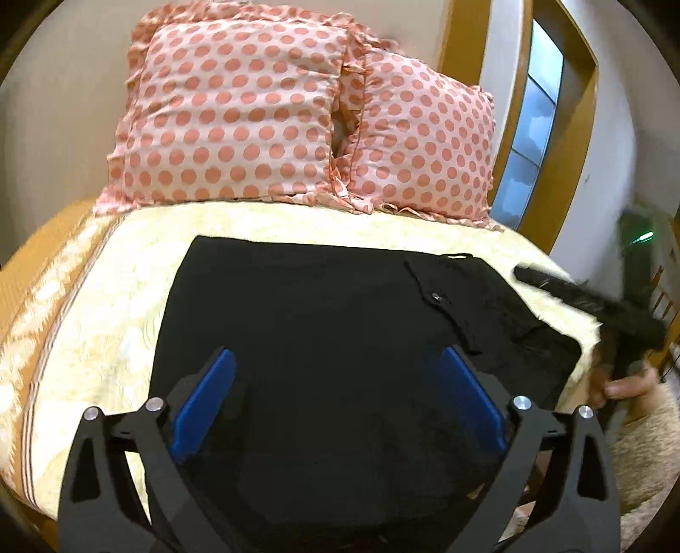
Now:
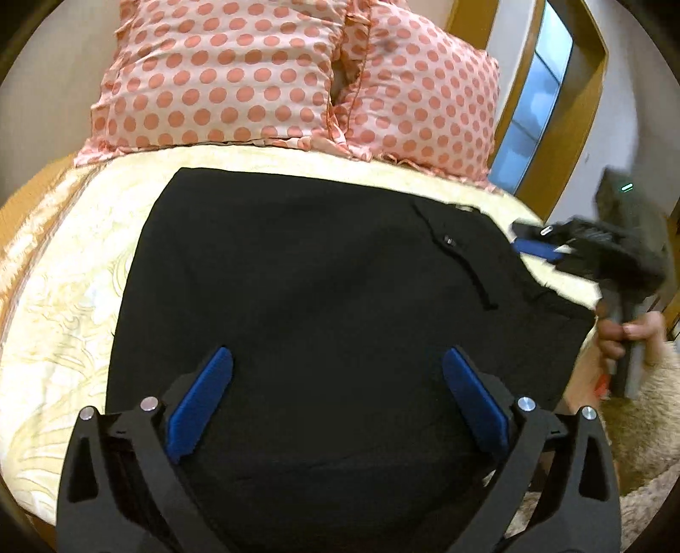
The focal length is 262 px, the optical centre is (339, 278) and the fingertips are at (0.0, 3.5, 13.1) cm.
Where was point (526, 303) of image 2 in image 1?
[512, 343]
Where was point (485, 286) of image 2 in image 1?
[467, 337]
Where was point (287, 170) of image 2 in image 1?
[292, 233]
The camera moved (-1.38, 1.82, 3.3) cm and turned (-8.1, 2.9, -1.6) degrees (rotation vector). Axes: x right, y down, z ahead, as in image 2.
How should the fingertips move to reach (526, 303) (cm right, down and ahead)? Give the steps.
Same point in image 1: (512, 343)
Lens distortion: too large to triangulate
Depth ≈ 18.9 cm
Right of the camera ≈ 16.7 cm
Down from the camera ≈ 2.2 cm
From the fingertips = (right, down, depth) - fingertips = (16.7, 2.2, 18.9) - (0.0, 3.5, 13.1) = (16.7, -1.3, 5.8) cm
Between the fingers? no
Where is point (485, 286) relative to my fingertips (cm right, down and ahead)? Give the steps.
Same point in image 1: (467, 337)
Lens distortion: significant, but it mostly cancels in the depth
With the camera's turn undone = (467, 337) rotated by (8.1, -2.9, 1.6) degrees = (447, 301)
Parallax in x = 447 - 485 = -38 px
Pixels from centre = 447 - 339 = 108 px
Depth = (focal length · move right - pixels from centre · move ahead) / parallax = (262 · (-1.38) - 108 · 3.3) / (-38) = (-361.56 - 356.4) / (-38) = -717.96 / (-38) = 18.9 cm
Right of the camera ≈ 11.8 cm
Down from the camera ≈ 0.7 cm
From the fingertips = (right, down, depth) - fingertips = (11.8, 0.7, 18.9) - (0.0, 3.5, 13.1) = (11.8, -2.8, 5.8) cm
Between the fingers? no
